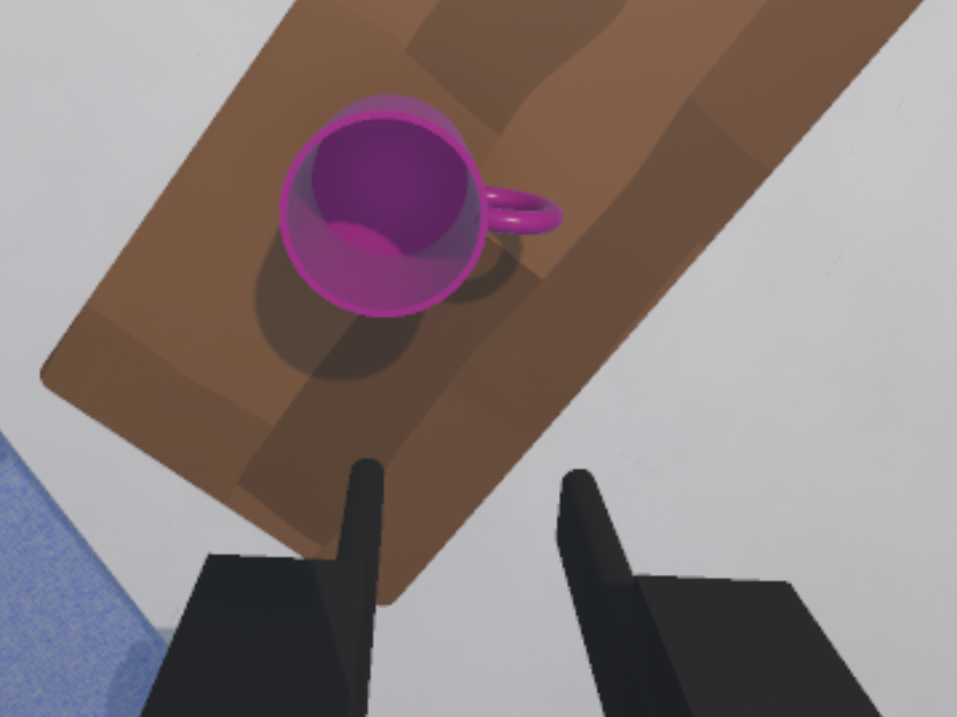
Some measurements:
### Say whether the arm needs to shift left or right to align with the mug at (395, 209).
left

### What's the sideways correction so the jaws line up with the point at (57, 289)? Roughly is fine.
8 inches to the left

### How far must the arm move sideways so the gripper is aligned with the point at (614, 67)? Roughly is fine.
3 inches to the right

### In this picture, the point at (569, 30) is left of the gripper or right?
right

### How far forward is the mug at (395, 209), measured from the fingertips along where the gripper points? Roughly is fine.
14 inches

